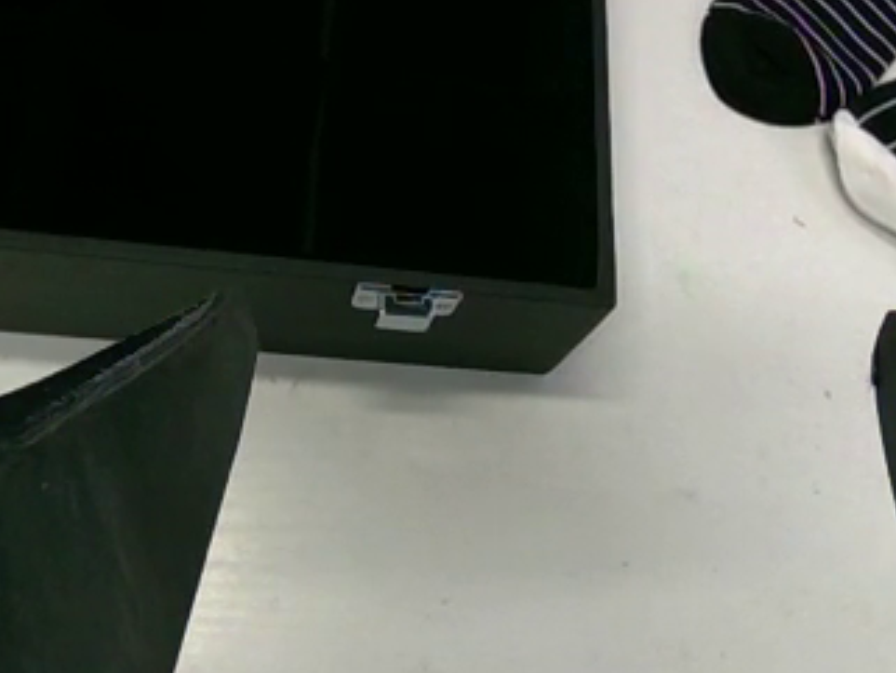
- Scanning this photo from bottom to top, which of the sock at (805, 32) or the latch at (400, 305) do you reach last?
- The sock.
- Were the wrist camera rolled upside down about its lens axis, would the latch show up to the left or right of the sock at (805, 32)?
- Right.
- If the gripper always grabs whichever remaining object is closest to the camera, would it grab the sock at (805, 32) earlier than the latch?
- No.
- On a centred gripper, which side is a bumper pad against the sock at (805, 32) least needed, right or left?
- Left.
